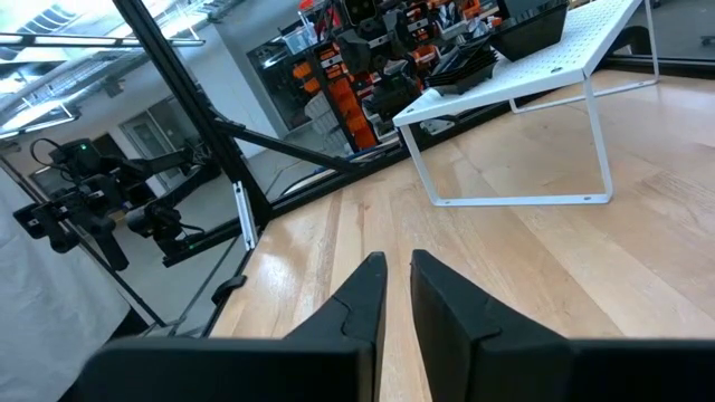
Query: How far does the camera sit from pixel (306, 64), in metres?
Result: The depth is 2.487 m.
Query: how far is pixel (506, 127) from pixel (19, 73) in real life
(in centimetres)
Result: They're about 505.6 cm apart.
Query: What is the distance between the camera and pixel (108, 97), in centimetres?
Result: Roughly 424.2 cm.
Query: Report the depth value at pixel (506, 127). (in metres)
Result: Roughly 0.636 m.
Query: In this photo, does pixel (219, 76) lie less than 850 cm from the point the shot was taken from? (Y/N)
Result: Y
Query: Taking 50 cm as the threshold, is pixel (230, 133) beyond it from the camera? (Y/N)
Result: Y
